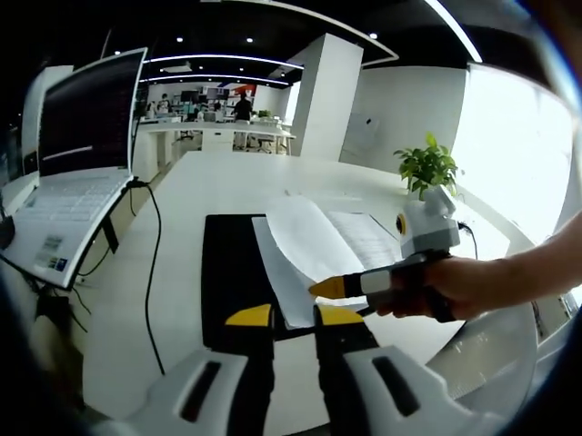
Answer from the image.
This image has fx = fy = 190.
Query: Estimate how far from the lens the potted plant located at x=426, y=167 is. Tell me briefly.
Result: Roughly 29.8 in from the viewpoint.
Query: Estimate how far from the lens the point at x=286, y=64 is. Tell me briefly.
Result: Roughly 158.5 in from the viewpoint.
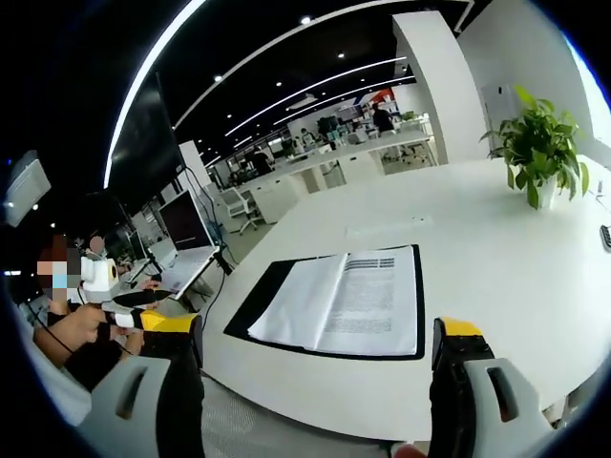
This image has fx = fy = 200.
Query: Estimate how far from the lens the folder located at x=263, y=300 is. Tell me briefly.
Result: Roughly 21.4 in from the viewpoint.
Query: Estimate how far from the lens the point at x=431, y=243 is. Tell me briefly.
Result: Roughly 18.6 in from the viewpoint.
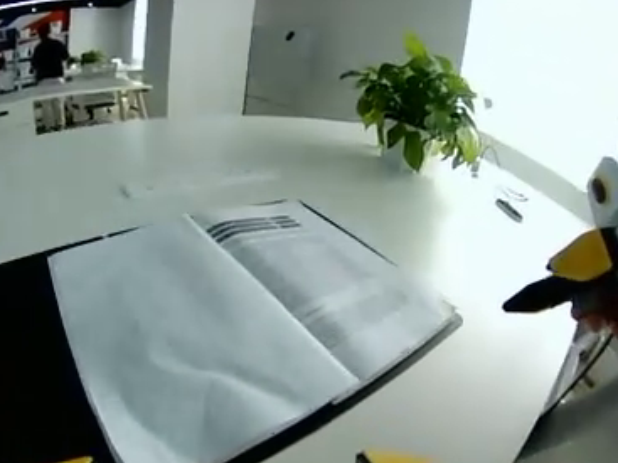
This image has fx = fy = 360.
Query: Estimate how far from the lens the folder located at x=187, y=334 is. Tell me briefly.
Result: Roughly 10.6 in from the viewpoint.
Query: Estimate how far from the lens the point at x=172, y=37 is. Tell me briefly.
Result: Roughly 93.2 in from the viewpoint.
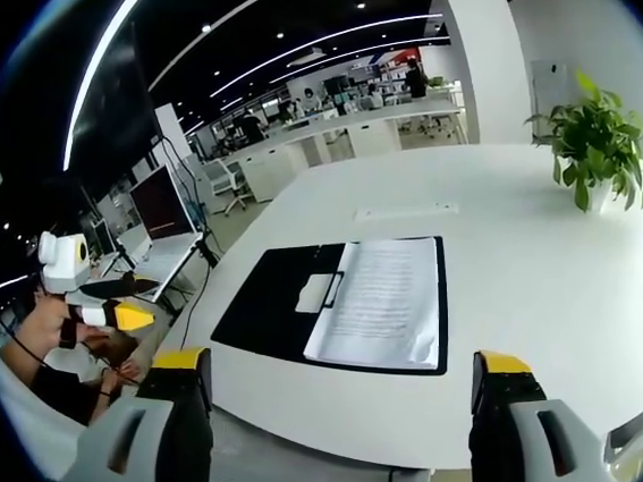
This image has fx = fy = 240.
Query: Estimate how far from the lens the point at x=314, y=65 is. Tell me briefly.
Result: Roughly 193.2 in from the viewpoint.
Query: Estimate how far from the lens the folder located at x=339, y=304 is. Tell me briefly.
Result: Roughly 16.9 in from the viewpoint.
